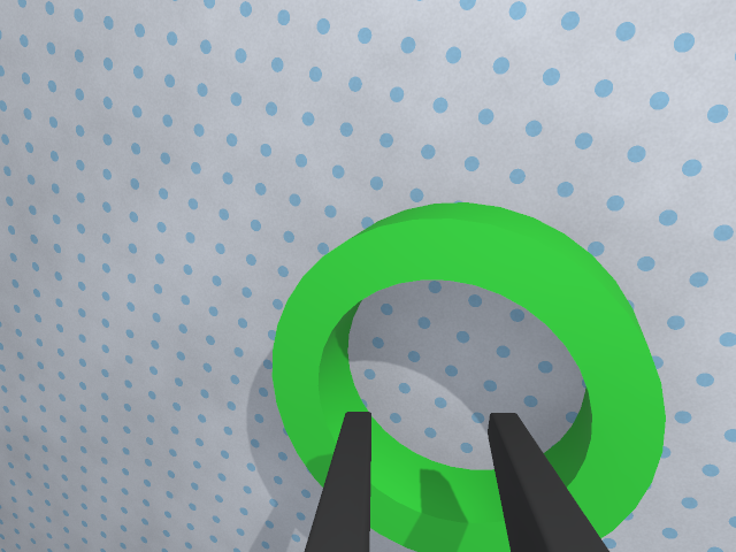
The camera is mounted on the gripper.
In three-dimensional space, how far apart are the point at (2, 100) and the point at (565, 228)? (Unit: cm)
Roughly 21 cm.
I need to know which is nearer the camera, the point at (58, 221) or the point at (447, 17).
The point at (447, 17).
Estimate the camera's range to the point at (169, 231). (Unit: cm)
Roughly 18 cm.
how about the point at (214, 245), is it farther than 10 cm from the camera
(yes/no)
Yes.
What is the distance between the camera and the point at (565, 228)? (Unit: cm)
Roughly 13 cm.
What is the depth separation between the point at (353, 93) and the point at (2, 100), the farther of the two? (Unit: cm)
Roughly 5 cm.
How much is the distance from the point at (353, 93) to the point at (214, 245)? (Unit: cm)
Roughly 7 cm.
